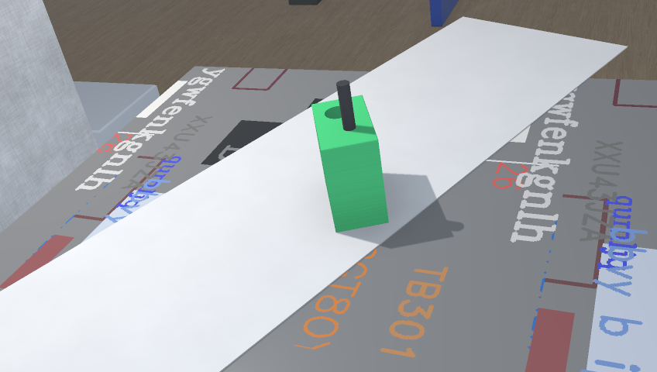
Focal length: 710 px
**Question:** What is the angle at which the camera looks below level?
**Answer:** approx. 33 degrees

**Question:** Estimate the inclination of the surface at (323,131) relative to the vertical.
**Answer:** approx. 90 degrees

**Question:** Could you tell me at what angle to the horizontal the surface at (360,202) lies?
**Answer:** approx. 90 degrees

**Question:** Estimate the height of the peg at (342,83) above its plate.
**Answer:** approx. 37 mm

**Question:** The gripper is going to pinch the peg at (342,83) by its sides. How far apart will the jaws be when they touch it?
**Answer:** approx. 10 mm

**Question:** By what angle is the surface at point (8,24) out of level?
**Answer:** approx. 90 degrees

